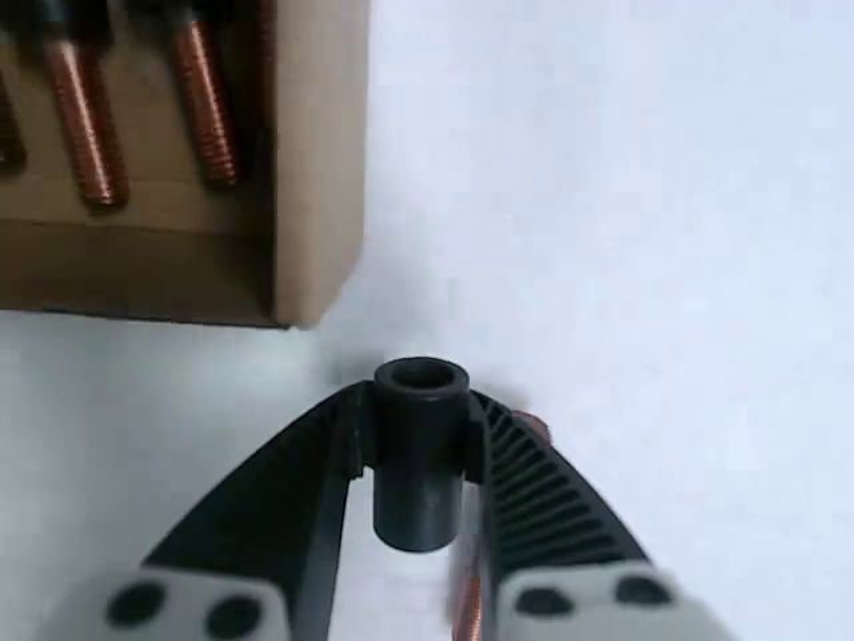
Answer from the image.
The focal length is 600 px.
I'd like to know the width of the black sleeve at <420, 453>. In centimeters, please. Close to 2.1 centimeters.
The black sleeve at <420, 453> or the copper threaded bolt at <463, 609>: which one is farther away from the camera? The copper threaded bolt is further.
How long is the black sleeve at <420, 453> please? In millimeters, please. 42 millimeters, roughly.
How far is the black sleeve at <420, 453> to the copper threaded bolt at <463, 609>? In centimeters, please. 7.1 centimeters or so.
